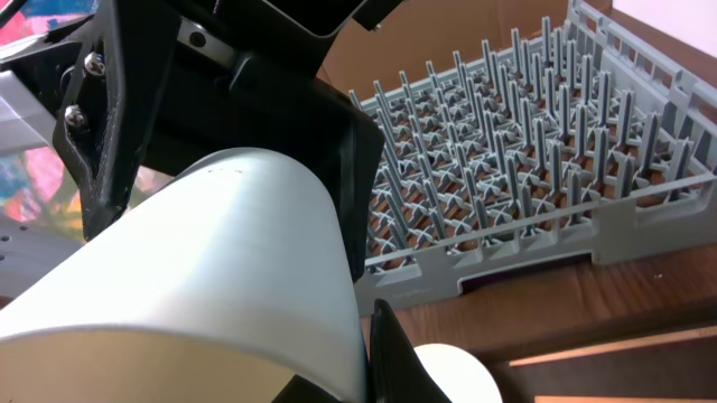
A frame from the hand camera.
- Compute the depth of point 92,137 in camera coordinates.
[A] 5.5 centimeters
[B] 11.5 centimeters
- B
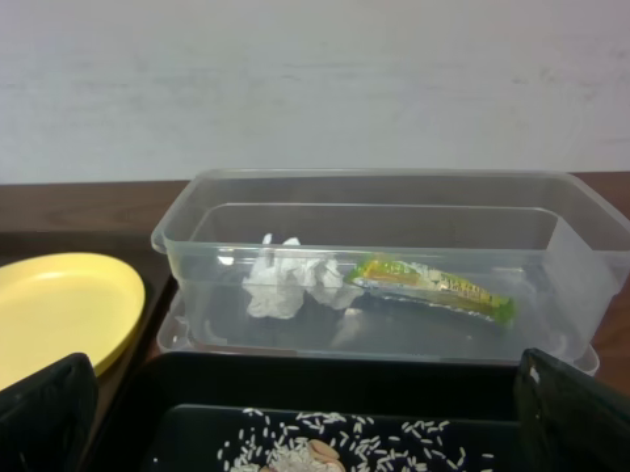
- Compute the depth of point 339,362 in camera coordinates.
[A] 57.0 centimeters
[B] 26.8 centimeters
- B
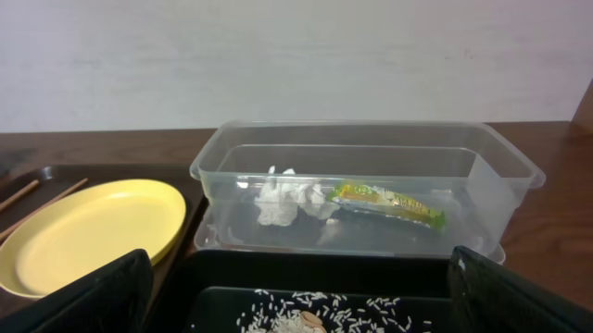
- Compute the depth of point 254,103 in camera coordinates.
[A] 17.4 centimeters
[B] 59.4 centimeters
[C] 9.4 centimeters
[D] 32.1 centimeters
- B
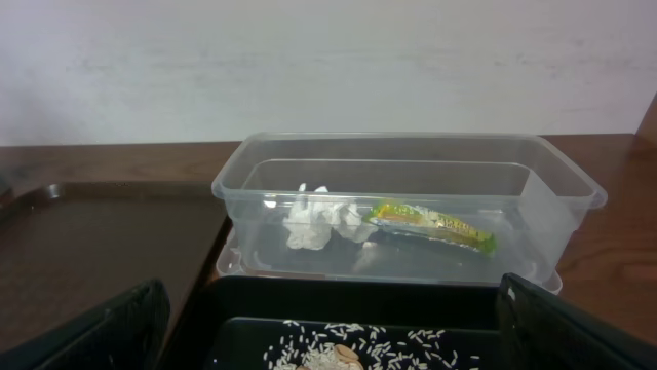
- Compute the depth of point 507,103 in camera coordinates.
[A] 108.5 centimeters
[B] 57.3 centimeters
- B
